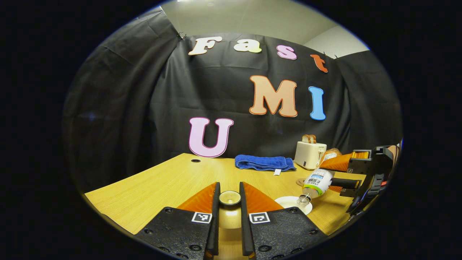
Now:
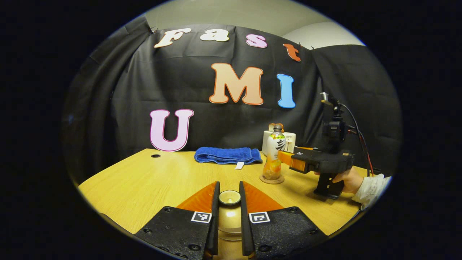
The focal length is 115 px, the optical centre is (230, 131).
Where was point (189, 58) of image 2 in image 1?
[227, 68]
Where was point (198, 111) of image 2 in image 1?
[237, 120]
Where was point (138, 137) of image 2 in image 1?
[176, 142]
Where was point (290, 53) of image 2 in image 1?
[318, 65]
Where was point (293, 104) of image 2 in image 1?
[323, 116]
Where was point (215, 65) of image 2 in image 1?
[254, 77]
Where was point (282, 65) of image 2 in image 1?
[313, 77]
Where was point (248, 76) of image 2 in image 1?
[283, 89]
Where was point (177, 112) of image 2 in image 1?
[217, 121]
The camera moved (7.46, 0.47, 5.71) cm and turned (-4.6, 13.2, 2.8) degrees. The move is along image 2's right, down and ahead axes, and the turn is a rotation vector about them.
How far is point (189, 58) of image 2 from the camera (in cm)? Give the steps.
Same point in image 1: (227, 68)
Lens distortion: too large to triangulate
Depth by eye: about 63.2 cm
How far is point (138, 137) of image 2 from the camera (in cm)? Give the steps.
Same point in image 1: (176, 142)
Lens distortion: too large to triangulate
Depth by eye: about 62.6 cm
